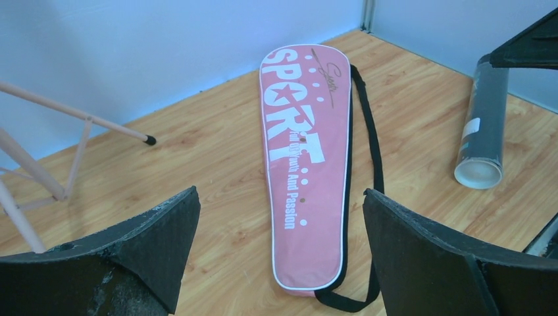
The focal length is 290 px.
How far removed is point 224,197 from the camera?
51.2 centimetres

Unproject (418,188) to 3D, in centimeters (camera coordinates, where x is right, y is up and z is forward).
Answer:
(23.6, -4.9, 49.7)

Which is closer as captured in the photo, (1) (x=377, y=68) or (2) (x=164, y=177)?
(2) (x=164, y=177)

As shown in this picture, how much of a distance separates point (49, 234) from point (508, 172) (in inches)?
32.08

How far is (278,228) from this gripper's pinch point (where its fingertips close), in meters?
0.292

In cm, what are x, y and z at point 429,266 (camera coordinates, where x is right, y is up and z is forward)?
(4.3, -3.1, 8.3)

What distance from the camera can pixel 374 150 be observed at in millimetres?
564

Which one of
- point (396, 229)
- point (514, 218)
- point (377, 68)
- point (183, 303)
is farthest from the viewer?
point (377, 68)

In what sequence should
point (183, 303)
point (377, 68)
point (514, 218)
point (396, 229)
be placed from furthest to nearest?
point (377, 68), point (514, 218), point (183, 303), point (396, 229)

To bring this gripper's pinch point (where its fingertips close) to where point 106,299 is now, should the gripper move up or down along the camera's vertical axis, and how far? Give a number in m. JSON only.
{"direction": "down", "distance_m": 0.017}

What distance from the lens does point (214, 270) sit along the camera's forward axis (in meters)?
0.423

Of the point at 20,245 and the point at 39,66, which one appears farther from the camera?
the point at 39,66

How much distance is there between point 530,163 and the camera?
518 millimetres

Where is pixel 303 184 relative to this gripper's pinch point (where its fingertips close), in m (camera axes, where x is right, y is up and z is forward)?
(0.033, -0.022, 0.324)

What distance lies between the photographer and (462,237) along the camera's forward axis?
0.087 metres

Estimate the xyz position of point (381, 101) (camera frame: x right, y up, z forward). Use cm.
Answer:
(23.1, 14.0, 67.1)

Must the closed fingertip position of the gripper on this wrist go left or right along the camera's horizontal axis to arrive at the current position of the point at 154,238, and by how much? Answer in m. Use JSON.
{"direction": "left", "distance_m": 0.042}

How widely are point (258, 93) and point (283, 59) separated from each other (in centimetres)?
13.2

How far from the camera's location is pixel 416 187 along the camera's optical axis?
498 mm

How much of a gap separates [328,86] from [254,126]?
0.662 feet

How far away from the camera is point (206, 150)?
0.598 metres

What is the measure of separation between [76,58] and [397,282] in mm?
701

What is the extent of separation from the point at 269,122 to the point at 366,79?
0.306m

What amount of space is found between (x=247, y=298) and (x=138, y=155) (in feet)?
1.276

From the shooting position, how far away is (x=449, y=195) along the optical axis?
482mm

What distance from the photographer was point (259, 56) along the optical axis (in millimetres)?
815

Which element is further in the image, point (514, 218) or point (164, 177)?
point (164, 177)
